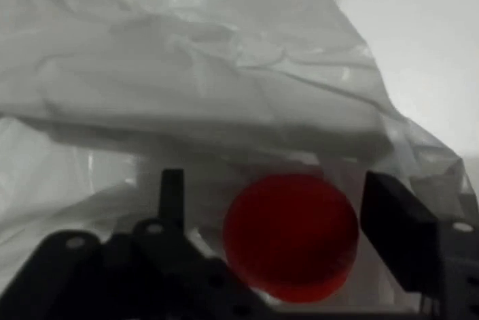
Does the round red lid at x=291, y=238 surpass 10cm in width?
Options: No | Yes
No
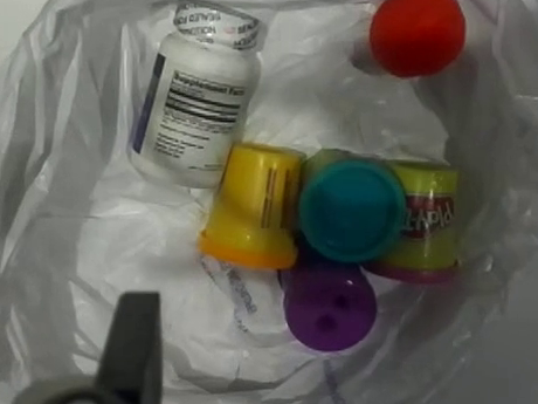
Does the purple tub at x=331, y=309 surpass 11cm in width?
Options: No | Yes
No
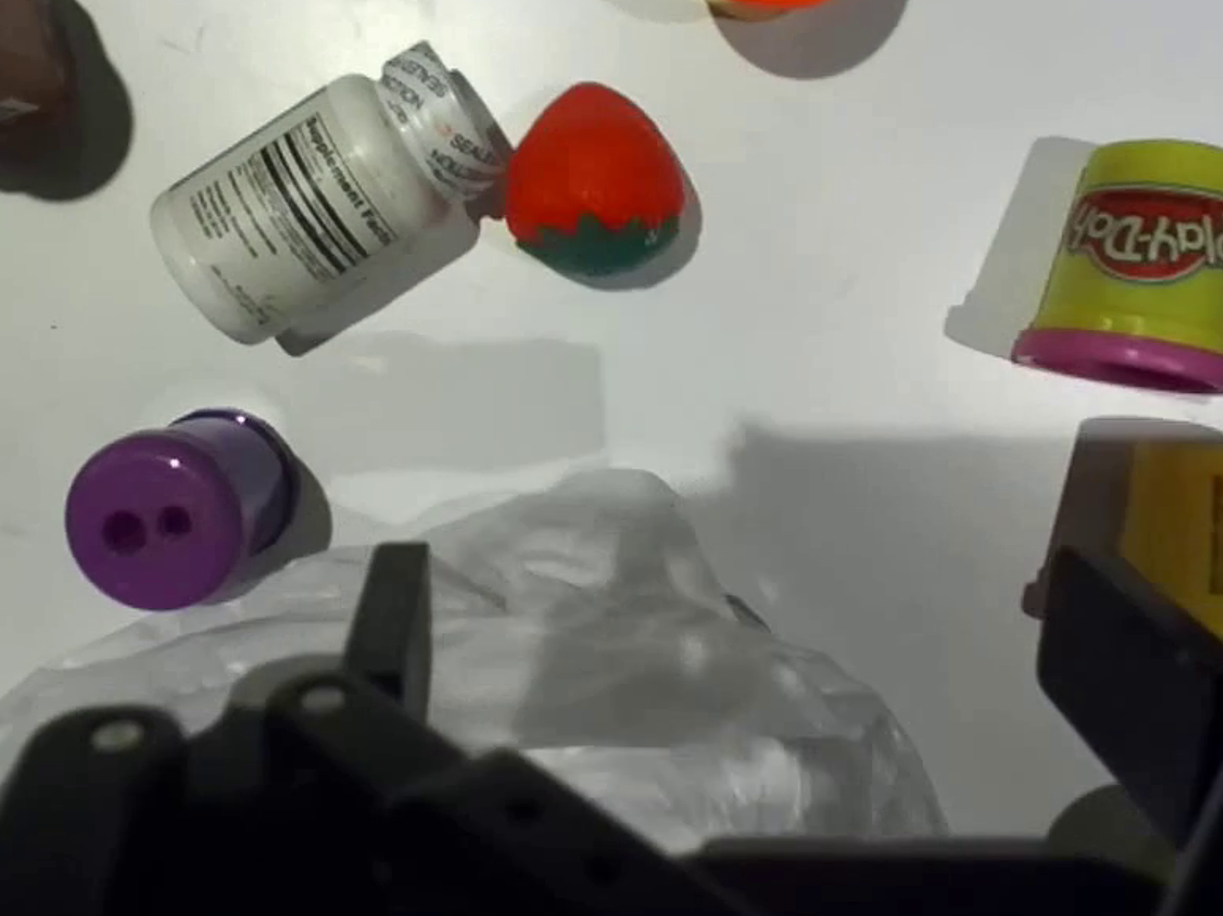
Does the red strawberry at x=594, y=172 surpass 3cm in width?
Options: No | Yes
Yes
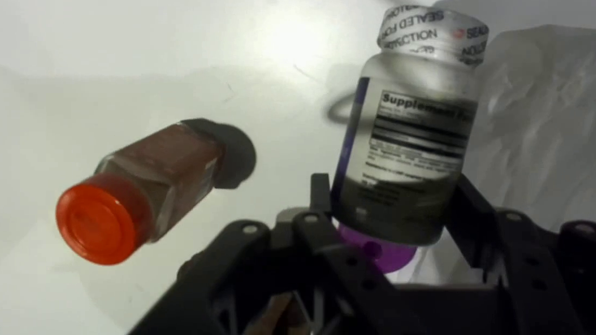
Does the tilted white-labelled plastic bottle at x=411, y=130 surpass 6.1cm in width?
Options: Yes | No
No
